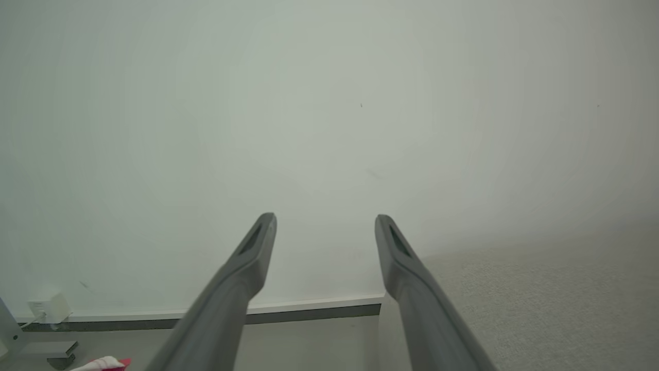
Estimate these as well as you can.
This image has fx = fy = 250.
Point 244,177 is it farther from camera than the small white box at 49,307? no
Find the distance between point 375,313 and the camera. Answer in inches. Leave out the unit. 29.5
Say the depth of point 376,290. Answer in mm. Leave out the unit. 727
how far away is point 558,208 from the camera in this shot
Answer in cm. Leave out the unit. 61.9
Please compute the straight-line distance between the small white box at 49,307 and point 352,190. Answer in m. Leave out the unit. 0.982
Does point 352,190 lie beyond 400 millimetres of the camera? yes
